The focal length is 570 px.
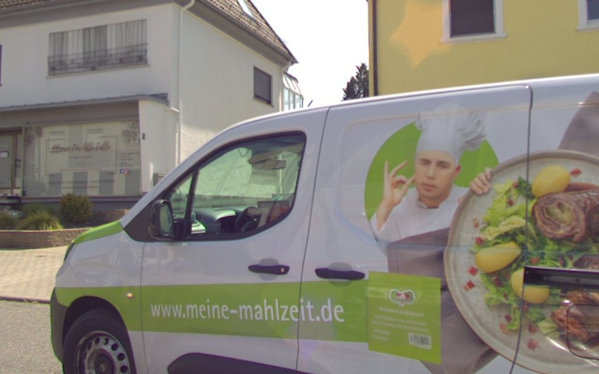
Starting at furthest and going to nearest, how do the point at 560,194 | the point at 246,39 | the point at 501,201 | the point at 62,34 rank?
the point at 246,39, the point at 62,34, the point at 501,201, the point at 560,194

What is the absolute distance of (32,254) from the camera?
11.7m

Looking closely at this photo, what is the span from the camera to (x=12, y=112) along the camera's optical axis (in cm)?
1789

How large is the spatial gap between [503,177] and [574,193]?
251mm

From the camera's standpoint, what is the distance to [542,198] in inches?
76.9

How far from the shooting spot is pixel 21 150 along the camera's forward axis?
1830cm

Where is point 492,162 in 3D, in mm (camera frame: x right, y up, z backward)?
(713, 90, -2100)

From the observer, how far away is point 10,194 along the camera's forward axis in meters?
19.3

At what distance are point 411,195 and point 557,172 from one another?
539 millimetres

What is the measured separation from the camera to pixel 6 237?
12.6 meters

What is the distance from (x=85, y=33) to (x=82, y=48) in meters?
0.48

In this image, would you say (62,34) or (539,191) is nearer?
(539,191)

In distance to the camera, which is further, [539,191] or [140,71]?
[140,71]

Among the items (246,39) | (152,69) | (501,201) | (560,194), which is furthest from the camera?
(246,39)

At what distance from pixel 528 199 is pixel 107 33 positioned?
60.5ft

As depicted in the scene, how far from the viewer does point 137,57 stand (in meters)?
17.7

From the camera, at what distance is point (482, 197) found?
2.06 metres

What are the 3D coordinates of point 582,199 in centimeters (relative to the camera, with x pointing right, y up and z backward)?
(93, -4, -188)

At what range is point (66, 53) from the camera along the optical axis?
18.9 meters

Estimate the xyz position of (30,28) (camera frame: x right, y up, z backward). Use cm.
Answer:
(-922, 529, -1933)

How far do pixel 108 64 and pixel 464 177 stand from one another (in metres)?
17.8

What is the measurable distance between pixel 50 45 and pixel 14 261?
10.7 meters
